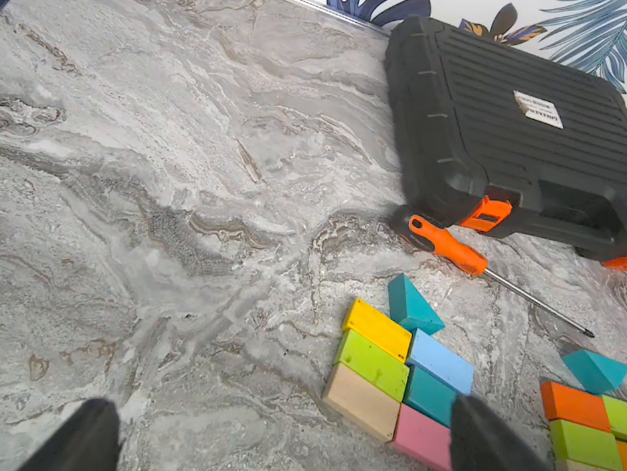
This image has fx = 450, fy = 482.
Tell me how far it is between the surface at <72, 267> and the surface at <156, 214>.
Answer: 3.2 inches.
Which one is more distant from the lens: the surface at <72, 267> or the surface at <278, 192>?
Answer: The surface at <278, 192>.
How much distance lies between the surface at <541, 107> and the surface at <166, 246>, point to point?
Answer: 18.9 inches.
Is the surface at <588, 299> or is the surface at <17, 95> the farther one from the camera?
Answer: The surface at <588, 299>.
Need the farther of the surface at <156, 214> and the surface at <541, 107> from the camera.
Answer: The surface at <541, 107>.
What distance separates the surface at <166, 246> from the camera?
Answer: 15.4 inches.
